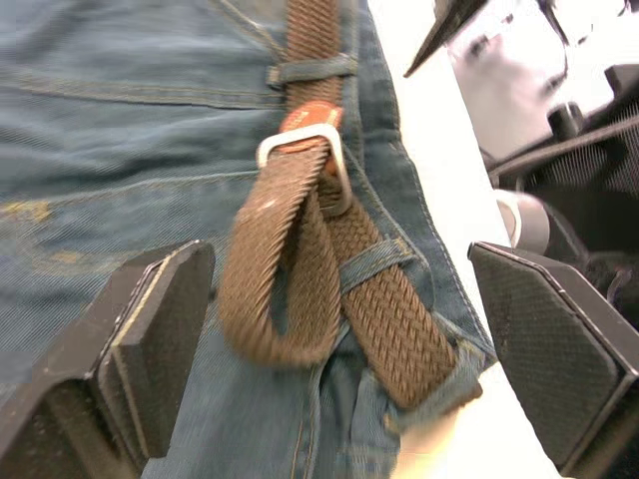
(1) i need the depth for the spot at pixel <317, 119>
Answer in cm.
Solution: Its depth is about 19.5 centimetres.
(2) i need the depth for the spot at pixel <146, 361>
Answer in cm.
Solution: Its depth is about 6.1 centimetres.
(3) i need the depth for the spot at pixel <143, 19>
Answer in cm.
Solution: Its depth is about 25.6 centimetres.
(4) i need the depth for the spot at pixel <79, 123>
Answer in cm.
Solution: Its depth is about 21.4 centimetres.
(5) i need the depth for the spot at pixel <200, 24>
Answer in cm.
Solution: Its depth is about 26.4 centimetres.
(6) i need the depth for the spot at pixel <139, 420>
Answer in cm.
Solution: Its depth is about 6.3 centimetres.
